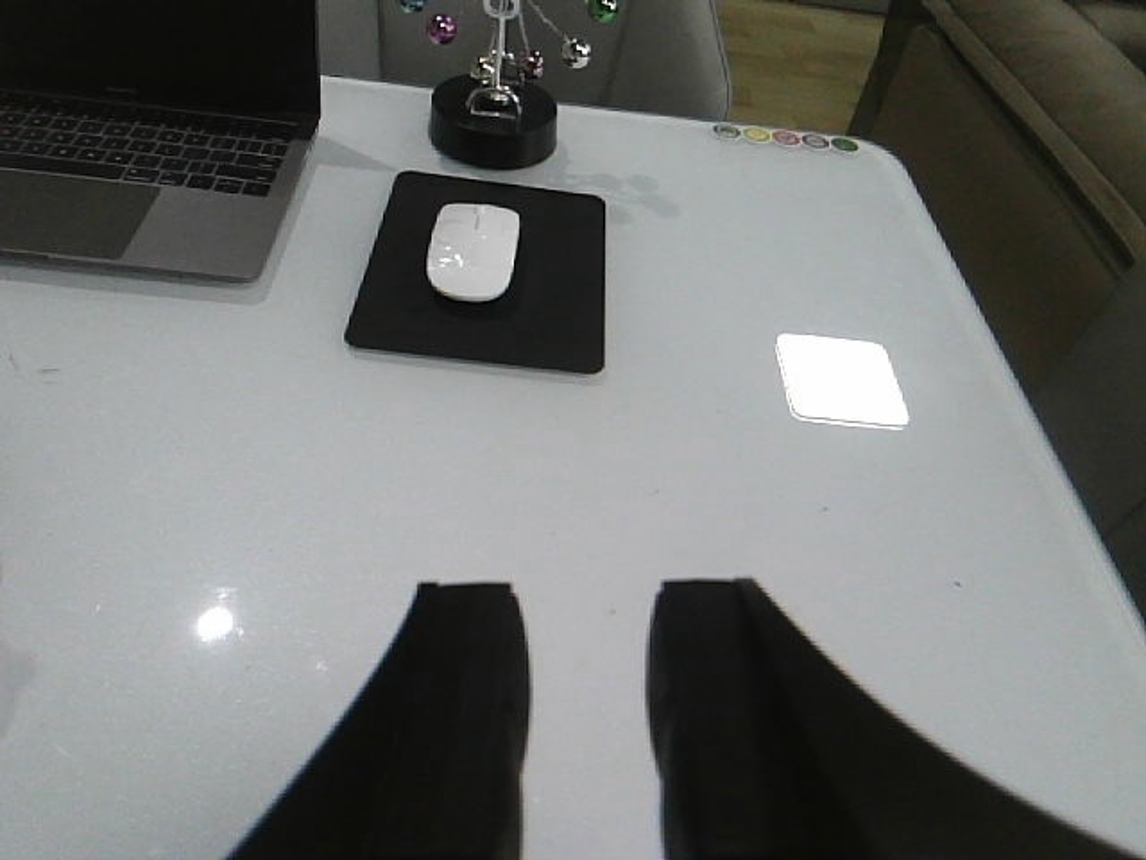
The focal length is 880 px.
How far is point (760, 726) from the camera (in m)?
0.09
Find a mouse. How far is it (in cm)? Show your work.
Location: (471, 255)
Edges: (428, 245), (514, 258)
Span in pixels = √((514 - 428)² + (258 - 245)²) = 87 px
Real span ≈ 5.9 cm
Distance from the camera = focal length × real span / span in pixels = 880 × 5.9 / 87 = 59.7 cm
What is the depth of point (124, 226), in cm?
58.4
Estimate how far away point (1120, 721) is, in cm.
43.2
